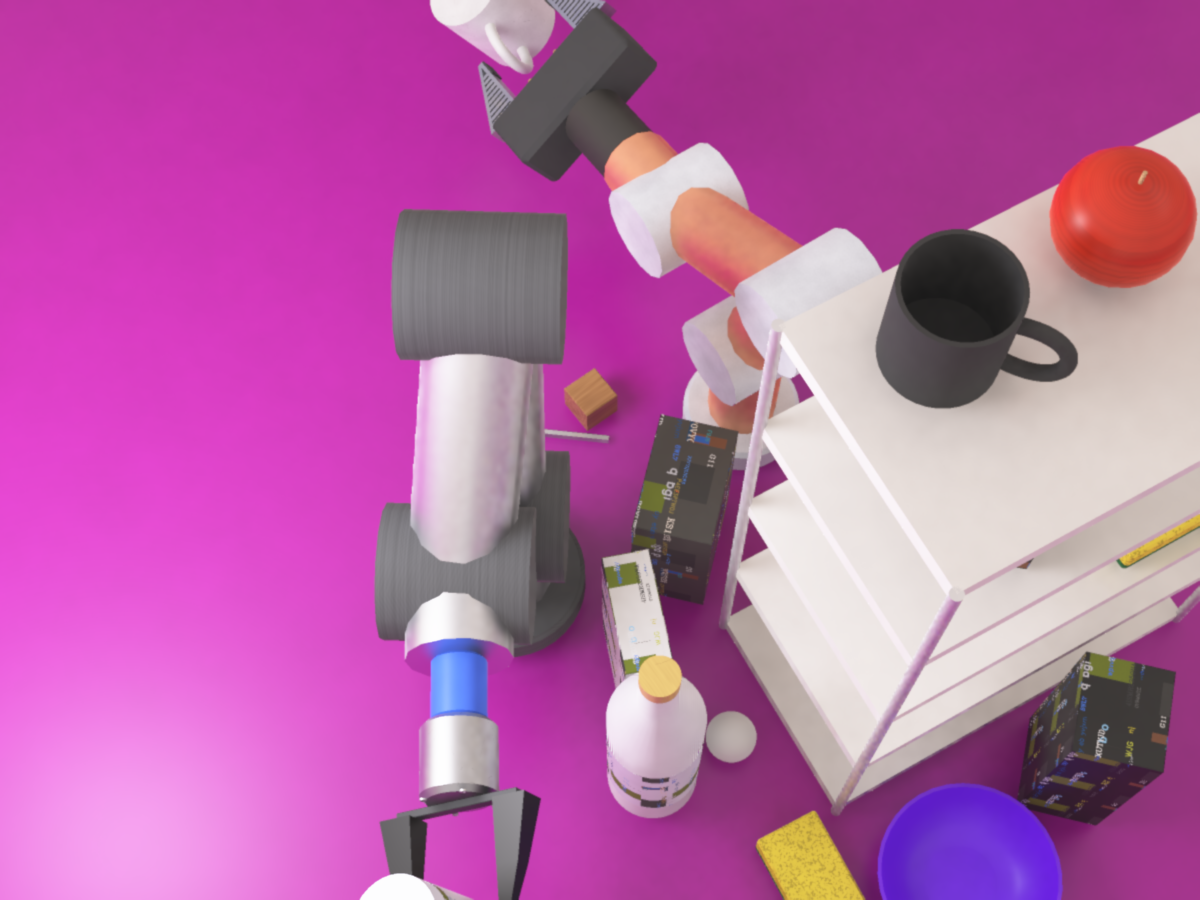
The ball seen at 731,736 is how far from the camera? Tell me briefly.
That's 1.46 meters.
Estimate the distance from the camera to point 835,452. Tell me briefly.
Maybe 1.14 meters.
What's the depth of the mug seen at 500,27 in this frame? Tell me briefly.
1.60 meters from the camera.
What's the range from the camera to point 509,674? Tell me briefly.
The depth is 1.53 meters.
How long would a straight line from the mug seen at 500,27 to point 835,452 be? Tell me briefly.
I'd say 0.65 meters.
does point 499,11 exceed 4 meters in distance from the camera
(Y/N)
N.
